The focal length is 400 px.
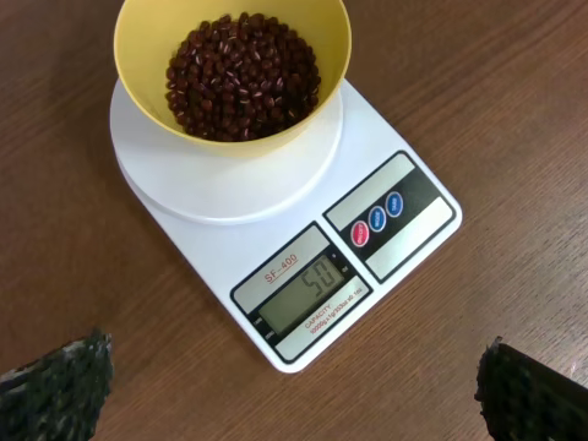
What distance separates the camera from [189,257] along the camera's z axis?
0.782ft

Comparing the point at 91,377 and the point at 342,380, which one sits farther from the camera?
the point at 342,380

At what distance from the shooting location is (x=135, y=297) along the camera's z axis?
255mm

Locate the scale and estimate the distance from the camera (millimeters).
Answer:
(399, 262), 243 millimeters

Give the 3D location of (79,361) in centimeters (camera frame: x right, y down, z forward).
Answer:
(-4.4, 2.9, 8.2)

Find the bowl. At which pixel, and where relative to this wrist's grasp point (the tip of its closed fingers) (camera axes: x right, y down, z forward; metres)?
(332,50), offset (0.020, -0.128, 0.125)

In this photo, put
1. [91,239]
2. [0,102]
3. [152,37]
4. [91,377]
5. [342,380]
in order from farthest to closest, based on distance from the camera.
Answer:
[0,102] > [91,239] > [342,380] > [152,37] > [91,377]

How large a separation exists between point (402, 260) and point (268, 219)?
0.281 ft

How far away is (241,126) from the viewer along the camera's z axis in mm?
229

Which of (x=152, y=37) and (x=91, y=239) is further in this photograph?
(x=91, y=239)

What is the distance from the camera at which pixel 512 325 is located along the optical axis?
0.250m

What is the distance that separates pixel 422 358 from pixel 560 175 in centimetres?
16.0

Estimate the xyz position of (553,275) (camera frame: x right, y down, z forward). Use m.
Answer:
(0.171, 0.036, 0.257)

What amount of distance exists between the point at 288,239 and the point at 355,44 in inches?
6.32

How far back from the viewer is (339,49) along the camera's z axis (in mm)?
210

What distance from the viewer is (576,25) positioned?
0.977 feet

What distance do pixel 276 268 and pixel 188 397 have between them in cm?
9.5

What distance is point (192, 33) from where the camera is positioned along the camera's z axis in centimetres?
24.1

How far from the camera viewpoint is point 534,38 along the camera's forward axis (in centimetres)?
29.5
